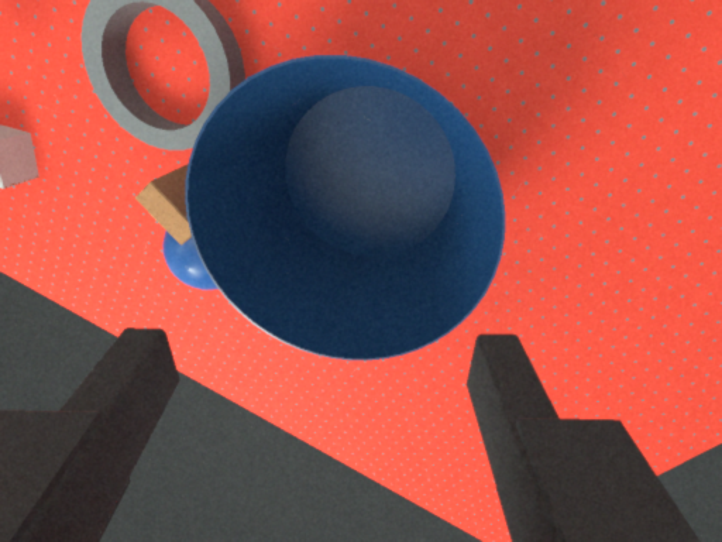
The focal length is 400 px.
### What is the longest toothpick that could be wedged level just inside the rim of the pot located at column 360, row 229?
about 0.162 m

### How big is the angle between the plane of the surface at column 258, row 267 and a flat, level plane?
about 80 degrees

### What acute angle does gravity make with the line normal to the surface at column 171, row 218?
about 1 degree

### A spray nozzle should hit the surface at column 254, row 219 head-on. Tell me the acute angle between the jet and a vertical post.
about 79 degrees

